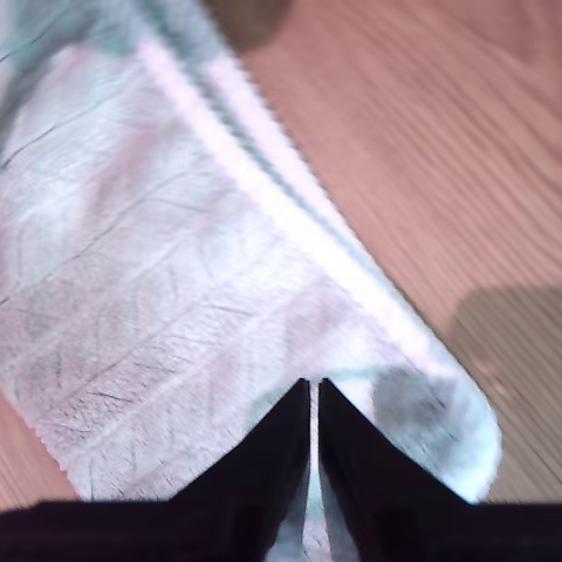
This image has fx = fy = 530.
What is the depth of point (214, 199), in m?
0.190
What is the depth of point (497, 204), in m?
0.191
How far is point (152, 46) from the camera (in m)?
0.201
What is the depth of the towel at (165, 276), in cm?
20.9
